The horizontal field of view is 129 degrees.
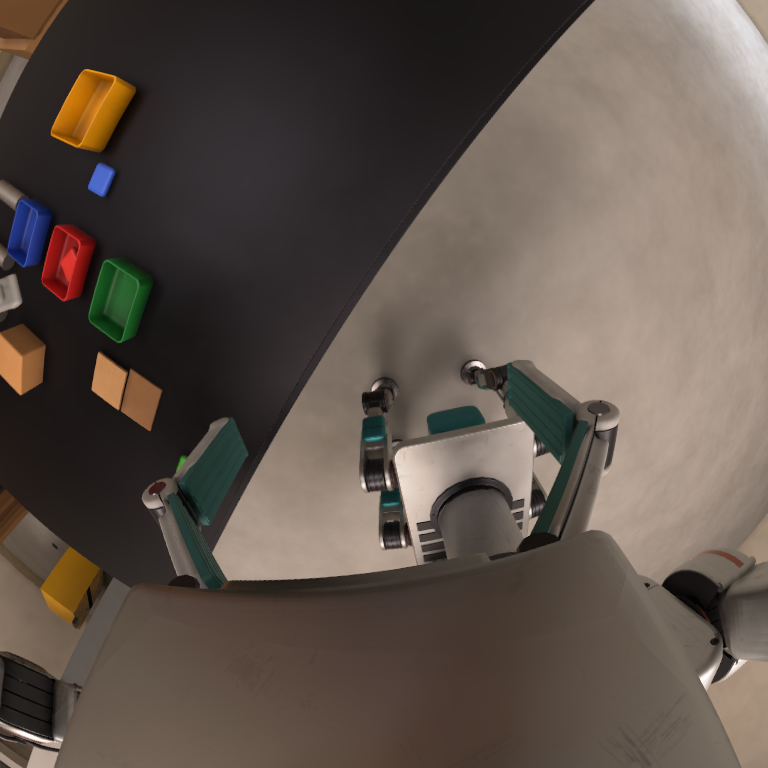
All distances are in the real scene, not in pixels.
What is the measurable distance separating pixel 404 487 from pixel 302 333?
0.443 m

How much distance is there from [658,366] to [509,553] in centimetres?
133.2

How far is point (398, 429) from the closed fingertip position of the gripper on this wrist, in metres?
1.121

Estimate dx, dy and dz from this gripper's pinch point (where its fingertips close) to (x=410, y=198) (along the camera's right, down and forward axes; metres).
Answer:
(0.035, -0.211, 0.154)

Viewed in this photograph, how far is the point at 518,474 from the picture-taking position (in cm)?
70.0

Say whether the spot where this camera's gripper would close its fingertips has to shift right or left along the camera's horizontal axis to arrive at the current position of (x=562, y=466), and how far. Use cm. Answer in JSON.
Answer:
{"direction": "right", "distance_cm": 5.9}

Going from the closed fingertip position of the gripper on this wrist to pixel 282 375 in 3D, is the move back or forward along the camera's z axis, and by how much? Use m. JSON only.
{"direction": "forward", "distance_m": 0.225}

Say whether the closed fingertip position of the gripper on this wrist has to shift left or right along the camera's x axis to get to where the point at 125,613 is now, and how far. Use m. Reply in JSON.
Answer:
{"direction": "left", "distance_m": 0.043}

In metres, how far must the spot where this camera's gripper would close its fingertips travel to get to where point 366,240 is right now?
0.239

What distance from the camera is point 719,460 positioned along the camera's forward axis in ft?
5.007

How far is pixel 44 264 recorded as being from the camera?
0.281m

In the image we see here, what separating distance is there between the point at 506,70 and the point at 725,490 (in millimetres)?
3245

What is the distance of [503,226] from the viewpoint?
100.7cm

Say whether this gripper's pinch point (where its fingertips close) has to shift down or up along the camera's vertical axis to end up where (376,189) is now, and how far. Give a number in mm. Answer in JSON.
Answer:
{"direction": "up", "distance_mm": 220}

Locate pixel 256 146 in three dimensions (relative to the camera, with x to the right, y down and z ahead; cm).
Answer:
(-14.0, -26.1, 29.3)

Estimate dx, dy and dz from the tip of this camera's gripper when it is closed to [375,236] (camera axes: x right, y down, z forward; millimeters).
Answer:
(-2, -171, 169)

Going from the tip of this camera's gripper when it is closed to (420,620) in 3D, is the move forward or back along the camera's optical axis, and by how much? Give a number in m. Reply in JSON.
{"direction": "back", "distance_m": 0.132}

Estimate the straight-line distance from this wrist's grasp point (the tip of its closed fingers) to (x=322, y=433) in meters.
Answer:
1.139

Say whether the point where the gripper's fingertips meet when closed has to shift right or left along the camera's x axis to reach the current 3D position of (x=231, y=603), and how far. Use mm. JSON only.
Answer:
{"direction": "left", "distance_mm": 19}

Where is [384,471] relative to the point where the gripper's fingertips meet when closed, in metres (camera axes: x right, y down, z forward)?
(0.008, 0.185, 0.586)
